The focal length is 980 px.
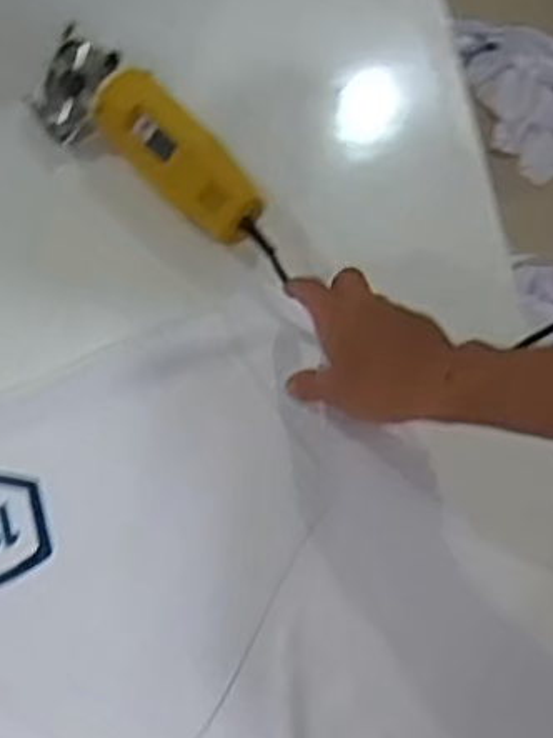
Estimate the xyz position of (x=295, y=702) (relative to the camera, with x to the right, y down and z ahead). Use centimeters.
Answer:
(1.0, 20.4, 60.4)

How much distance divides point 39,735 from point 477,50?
1.652 m

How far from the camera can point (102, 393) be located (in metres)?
0.702

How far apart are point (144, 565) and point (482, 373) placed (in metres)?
0.260

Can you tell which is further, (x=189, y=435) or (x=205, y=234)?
(x=205, y=234)

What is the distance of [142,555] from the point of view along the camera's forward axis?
2.189ft

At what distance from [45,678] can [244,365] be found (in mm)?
258

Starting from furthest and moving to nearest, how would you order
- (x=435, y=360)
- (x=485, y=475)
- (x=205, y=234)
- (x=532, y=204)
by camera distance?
(x=532, y=204) > (x=205, y=234) > (x=485, y=475) > (x=435, y=360)

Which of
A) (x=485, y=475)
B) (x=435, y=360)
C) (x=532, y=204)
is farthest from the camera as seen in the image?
(x=532, y=204)

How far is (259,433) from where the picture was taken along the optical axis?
699mm

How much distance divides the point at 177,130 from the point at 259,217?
10.3cm

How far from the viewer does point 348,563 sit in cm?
65.5

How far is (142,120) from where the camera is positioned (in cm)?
77.7

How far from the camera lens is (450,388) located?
0.588 m

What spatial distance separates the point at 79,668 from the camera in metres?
0.619

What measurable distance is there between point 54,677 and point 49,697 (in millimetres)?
13

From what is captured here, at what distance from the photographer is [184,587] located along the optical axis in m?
0.660

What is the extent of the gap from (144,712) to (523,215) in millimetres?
1393

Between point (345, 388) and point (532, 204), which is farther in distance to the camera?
point (532, 204)

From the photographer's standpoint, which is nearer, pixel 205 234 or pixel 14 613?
pixel 14 613

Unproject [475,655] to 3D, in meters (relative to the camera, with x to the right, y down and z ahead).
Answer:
(0.122, 0.179, 0.630)

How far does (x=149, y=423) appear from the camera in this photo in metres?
0.696

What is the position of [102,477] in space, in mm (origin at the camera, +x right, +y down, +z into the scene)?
(-123, 76, 680)
